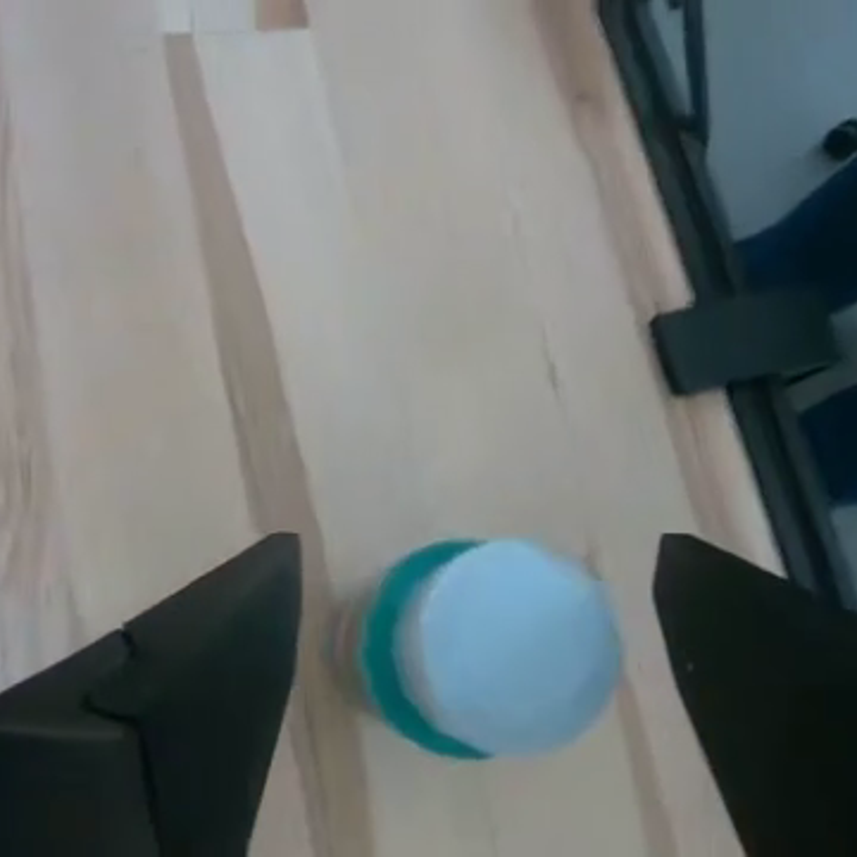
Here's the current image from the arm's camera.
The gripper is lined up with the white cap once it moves 0.1 cm to the right and 0.3 cm down.
